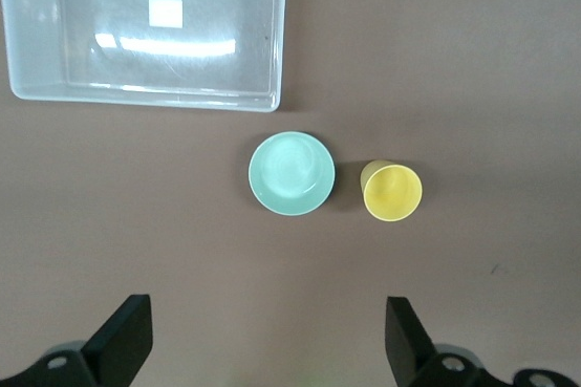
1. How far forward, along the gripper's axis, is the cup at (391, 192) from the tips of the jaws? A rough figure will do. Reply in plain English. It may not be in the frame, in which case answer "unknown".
Estimated 0.40 meters.
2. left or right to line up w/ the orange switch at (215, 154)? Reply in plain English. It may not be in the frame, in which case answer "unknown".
unknown
